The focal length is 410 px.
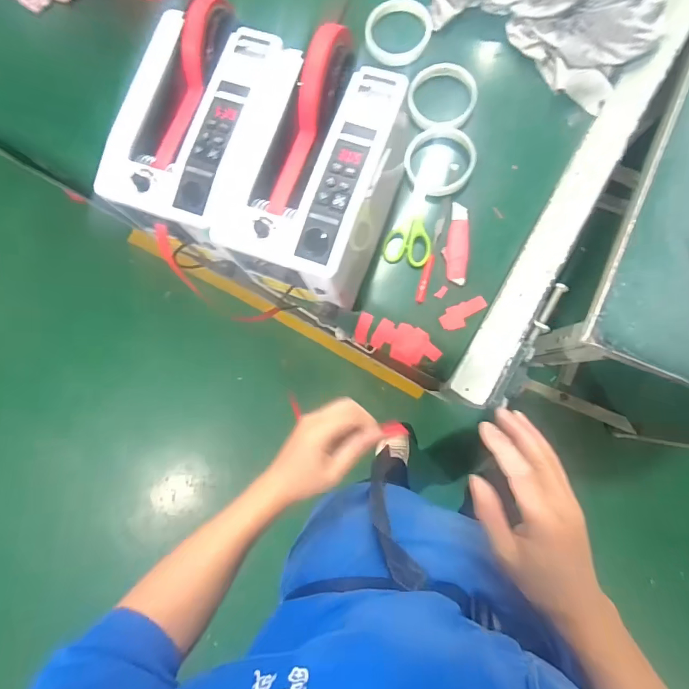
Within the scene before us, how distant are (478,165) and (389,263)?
0.553 ft

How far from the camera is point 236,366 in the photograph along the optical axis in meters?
1.429

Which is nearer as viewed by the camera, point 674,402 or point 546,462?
point 546,462

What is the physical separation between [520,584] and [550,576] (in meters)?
0.021

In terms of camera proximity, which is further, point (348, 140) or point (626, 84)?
point (626, 84)

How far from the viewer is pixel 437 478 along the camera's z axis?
1.160 metres

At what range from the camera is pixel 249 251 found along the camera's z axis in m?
0.398

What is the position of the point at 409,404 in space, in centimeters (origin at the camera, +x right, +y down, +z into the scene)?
(18.7, 17.2, 119.0)

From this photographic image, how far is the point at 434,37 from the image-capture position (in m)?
0.539

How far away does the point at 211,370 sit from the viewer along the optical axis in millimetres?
1423

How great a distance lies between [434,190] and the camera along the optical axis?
1.682 ft

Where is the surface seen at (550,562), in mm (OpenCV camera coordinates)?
(139, 147, 278)

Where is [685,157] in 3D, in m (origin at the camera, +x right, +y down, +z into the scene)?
(0.416, -0.227, 0.503)

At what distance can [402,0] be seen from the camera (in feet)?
1.776

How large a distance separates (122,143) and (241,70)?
14.1 centimetres

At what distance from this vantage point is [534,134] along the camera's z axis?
20.55 inches

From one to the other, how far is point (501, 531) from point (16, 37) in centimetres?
113.0

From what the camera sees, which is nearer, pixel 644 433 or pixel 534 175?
pixel 534 175

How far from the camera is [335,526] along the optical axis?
42.3 cm

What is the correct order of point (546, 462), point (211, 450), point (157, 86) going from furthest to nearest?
point (211, 450), point (157, 86), point (546, 462)

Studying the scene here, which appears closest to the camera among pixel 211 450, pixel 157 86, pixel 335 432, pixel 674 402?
pixel 335 432

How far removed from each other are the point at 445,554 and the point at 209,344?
119.4 centimetres

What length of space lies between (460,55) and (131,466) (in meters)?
1.445
